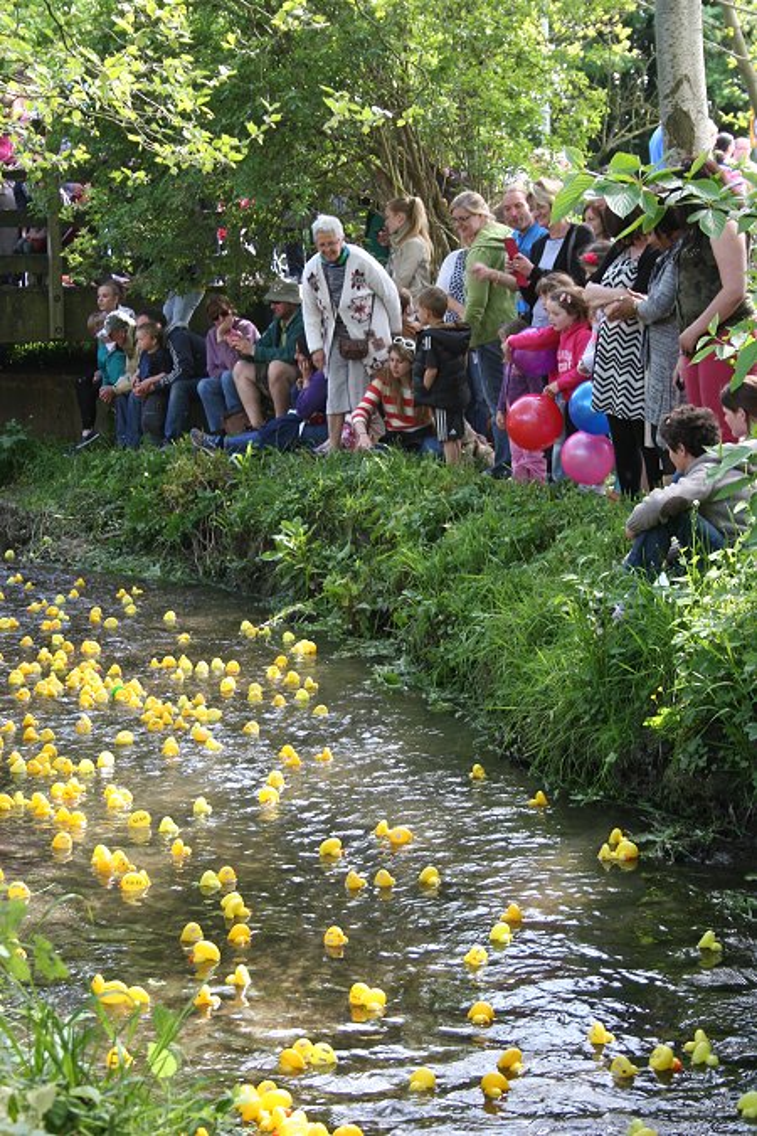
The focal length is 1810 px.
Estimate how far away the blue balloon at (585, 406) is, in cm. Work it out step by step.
Edges: (583, 382), (607, 436)
Physical size ≈ 33.0 cm
Apparent size = √((607 - 583)² + (436 - 382)²) = 59 px
Depth = focal length × physical size / apparent size = 1810 × 33.0 / 59 = 1012.4 cm
